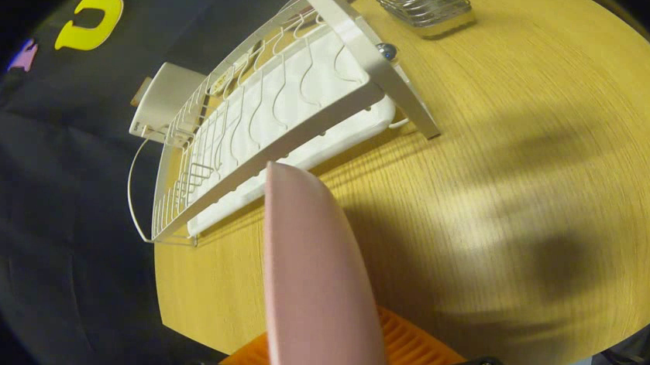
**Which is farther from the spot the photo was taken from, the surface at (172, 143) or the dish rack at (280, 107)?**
The surface at (172, 143).

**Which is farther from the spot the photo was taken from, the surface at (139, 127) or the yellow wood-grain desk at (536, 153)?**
The surface at (139, 127).

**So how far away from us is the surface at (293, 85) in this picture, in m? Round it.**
Approx. 0.31 meters.

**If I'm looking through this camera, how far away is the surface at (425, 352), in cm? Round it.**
Approx. 7 centimeters.

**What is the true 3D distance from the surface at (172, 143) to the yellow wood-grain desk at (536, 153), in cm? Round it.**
Approx. 49 centimeters.

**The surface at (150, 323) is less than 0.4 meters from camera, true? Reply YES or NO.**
NO.

